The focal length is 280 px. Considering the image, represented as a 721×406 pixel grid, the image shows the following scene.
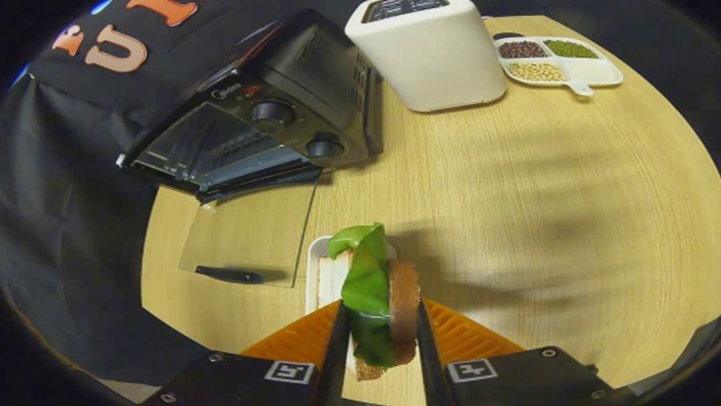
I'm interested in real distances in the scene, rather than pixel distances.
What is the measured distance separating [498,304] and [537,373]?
0.540ft

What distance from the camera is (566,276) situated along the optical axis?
177mm

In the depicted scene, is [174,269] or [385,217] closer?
[385,217]

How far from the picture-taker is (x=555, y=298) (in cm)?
17.7

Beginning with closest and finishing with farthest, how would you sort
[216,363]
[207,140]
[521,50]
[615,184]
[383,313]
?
[216,363]
[383,313]
[615,184]
[521,50]
[207,140]

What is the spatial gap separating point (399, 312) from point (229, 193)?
1.211ft

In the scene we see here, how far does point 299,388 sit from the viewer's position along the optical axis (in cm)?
6.2

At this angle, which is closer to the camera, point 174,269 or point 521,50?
point 521,50

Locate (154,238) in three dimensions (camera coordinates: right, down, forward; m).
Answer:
(-0.620, 0.114, 0.659)

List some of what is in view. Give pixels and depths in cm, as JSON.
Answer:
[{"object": "small white rectangular dish", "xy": [323, 266], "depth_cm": 23.9}, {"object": "green lettuce leaf", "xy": [380, 296], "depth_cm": 13.0}, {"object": "dark bar handle", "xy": [230, 275], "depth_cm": 31.9}, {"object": "round pale wooden table", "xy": [511, 172], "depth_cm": 23.0}, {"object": "tall white rounded box-shaped appliance", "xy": [430, 49], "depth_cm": 19.9}, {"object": "black toaster oven", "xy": [264, 113], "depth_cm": 20.2}]

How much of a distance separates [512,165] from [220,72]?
0.272m

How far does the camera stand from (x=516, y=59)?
0.812 feet

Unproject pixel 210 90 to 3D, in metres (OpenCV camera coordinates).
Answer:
(-0.121, -0.102, 0.182)

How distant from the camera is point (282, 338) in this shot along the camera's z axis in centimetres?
10.0

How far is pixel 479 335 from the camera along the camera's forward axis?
9.4 centimetres

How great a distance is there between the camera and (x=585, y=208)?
184 mm

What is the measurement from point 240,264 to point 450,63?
0.398 metres

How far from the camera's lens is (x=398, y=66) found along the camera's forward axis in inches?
9.02
